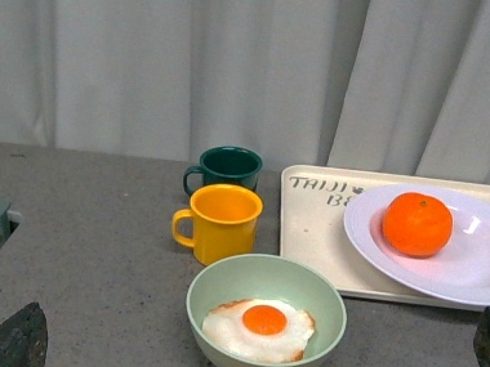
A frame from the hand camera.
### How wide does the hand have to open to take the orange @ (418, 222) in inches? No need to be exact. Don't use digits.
Three inches.

